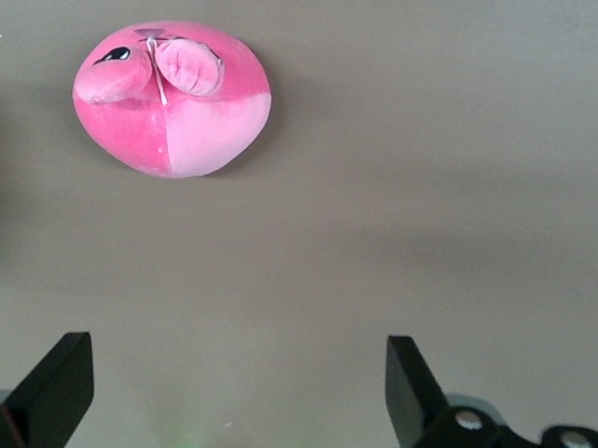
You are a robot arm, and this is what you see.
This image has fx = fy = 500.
The toy at pixel 173,100: left or right of the hand? -> left
Quick check: fingertips to the toy at pixel 173,100, along the approach axis, how far in centimetres? No need to be exact. -> 27 centimeters
